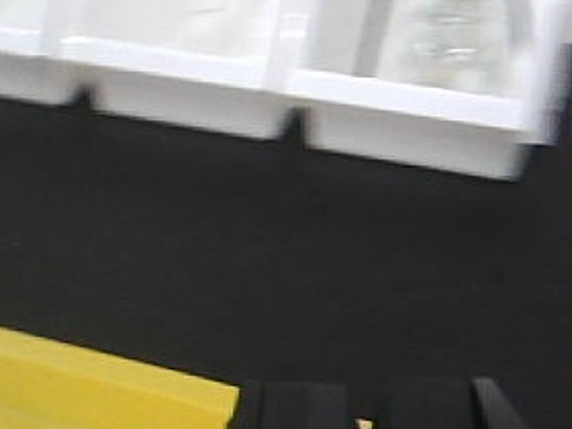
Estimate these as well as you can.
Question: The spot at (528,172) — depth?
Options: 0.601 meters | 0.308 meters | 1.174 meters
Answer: 0.601 meters

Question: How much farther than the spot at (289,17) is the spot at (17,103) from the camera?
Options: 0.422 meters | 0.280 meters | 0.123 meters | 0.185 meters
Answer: 0.123 meters

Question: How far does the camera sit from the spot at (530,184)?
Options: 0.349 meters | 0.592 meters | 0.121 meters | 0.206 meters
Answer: 0.592 meters

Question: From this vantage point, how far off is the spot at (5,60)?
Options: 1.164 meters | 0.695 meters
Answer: 0.695 meters

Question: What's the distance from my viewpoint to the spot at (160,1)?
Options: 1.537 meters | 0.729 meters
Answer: 0.729 meters

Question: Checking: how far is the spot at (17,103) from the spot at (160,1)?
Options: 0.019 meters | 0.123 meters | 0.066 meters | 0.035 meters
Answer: 0.123 meters

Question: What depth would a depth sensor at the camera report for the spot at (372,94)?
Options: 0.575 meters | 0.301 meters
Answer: 0.575 meters

